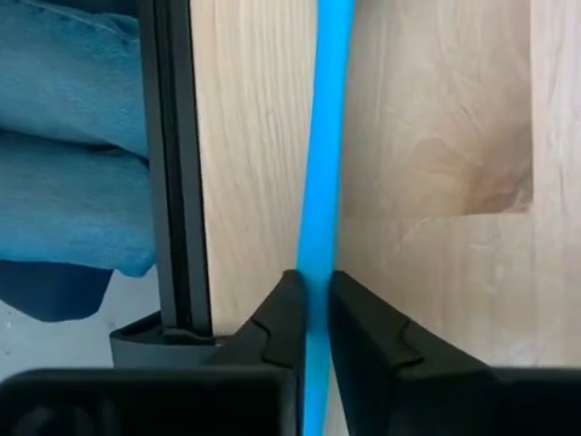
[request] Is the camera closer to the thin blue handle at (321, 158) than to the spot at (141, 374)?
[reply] No.
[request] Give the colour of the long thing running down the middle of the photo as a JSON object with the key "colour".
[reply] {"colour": "blue"}
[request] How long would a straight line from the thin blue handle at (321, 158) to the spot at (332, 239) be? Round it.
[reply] Around 2 centimeters.
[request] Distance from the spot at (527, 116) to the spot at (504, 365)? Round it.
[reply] Around 5 centimeters.
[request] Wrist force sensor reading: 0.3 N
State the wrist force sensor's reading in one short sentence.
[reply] The wrist force sensor reads 0.3 N.
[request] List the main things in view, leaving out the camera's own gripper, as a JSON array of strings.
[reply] ["long blue strip", "wooden surface", "black rail", "denim-covered legs"]
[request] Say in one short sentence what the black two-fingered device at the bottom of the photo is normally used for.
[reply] It is normally used for grasping and holding objects.
